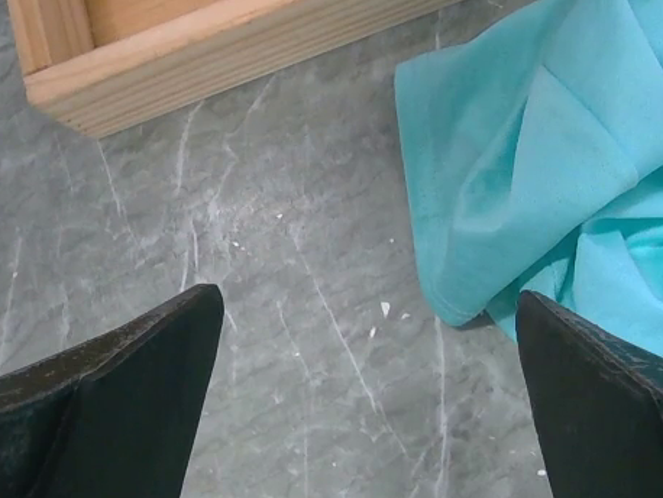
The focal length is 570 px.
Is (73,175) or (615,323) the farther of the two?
(73,175)

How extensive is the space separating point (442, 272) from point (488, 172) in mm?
50

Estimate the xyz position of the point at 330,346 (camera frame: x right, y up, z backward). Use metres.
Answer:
(0.000, -0.047, -0.278)

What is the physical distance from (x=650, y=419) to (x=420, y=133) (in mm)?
216

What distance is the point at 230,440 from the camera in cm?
28.2

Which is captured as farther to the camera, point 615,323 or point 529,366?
point 615,323

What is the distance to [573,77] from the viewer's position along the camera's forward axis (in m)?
0.21

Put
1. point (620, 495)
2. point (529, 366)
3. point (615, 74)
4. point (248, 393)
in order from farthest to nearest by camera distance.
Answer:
point (248, 393) → point (615, 74) → point (529, 366) → point (620, 495)

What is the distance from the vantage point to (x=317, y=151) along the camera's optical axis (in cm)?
29.4

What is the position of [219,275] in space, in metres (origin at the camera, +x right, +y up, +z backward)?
(-0.057, -0.013, -0.295)

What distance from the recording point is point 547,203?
206 mm

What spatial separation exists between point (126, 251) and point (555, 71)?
228 millimetres

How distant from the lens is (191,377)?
0.436 ft

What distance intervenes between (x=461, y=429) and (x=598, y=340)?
0.17 meters

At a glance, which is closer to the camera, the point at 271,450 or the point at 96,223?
the point at 271,450

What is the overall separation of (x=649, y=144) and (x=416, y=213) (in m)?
0.11

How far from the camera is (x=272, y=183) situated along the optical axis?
29.6 centimetres

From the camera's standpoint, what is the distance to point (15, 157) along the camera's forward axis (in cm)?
33.1

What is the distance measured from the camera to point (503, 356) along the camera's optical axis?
26.1 centimetres

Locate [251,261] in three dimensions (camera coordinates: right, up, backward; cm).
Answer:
(-4.0, -0.6, -29.3)

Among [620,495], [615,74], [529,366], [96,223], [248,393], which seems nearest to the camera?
[620,495]

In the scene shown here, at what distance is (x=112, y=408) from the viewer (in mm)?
94

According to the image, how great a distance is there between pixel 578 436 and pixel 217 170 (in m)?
0.24
